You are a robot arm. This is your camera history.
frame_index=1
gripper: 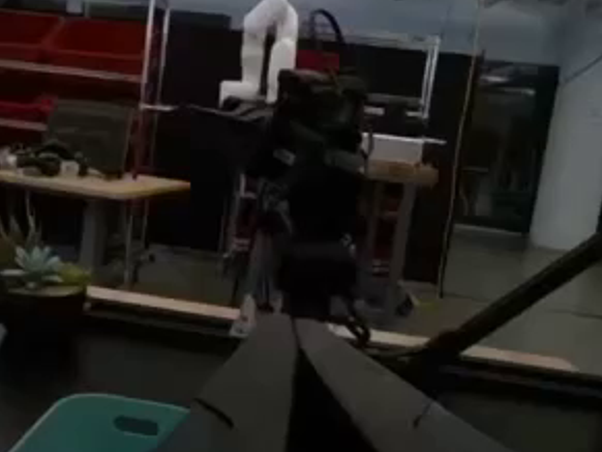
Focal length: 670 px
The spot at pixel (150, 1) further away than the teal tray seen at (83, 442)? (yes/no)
yes
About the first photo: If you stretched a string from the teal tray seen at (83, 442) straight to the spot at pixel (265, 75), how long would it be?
approximately 2.60 meters
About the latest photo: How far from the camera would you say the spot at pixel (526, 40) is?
approximately 4.48 meters
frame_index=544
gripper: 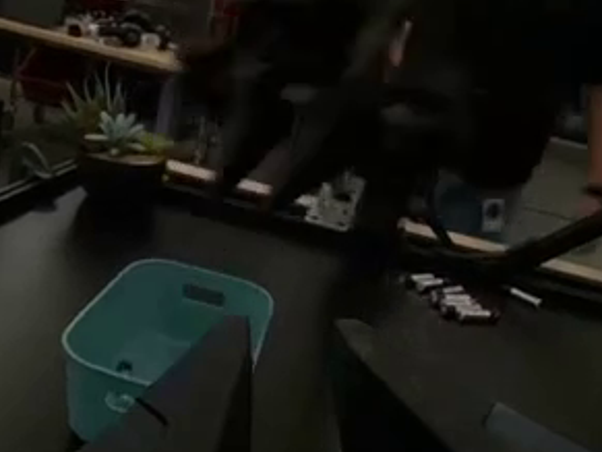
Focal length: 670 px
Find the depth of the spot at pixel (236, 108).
approximately 0.40 meters
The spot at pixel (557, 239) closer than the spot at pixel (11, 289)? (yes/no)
no
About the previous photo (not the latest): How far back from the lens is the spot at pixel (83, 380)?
approximately 0.64 meters
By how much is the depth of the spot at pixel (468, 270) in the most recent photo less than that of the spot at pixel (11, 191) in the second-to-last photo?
2.44 meters
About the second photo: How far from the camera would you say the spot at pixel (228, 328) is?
approximately 0.10 meters
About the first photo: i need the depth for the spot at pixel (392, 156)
approximately 3.02 meters
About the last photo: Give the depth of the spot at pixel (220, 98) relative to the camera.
approximately 0.42 meters
